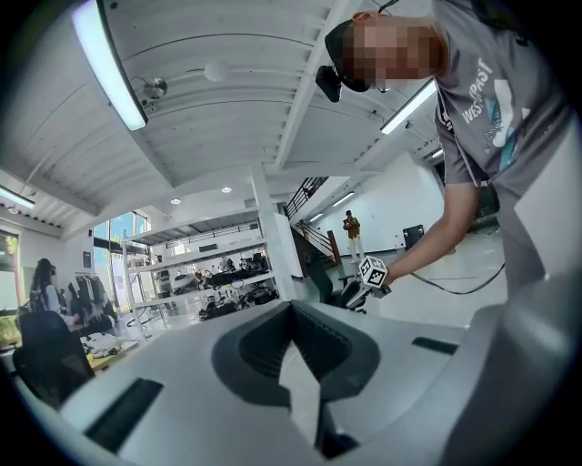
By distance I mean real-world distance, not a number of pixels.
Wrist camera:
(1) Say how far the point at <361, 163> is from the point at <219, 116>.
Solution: Best guess: 316.9 cm.
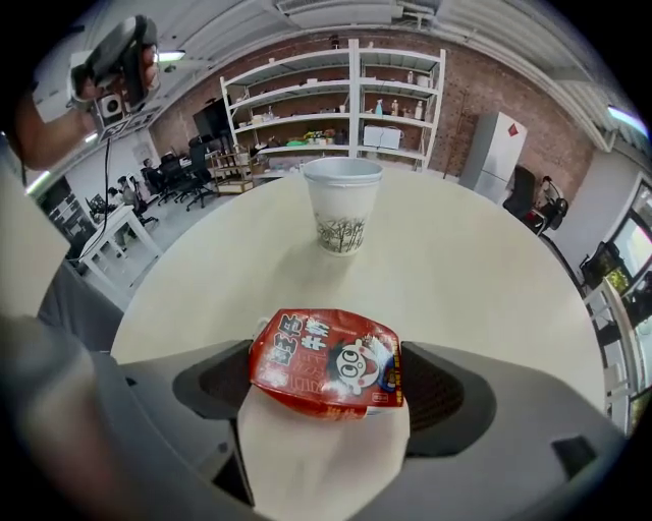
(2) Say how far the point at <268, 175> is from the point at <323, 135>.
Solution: Best guess: 119.9 cm.
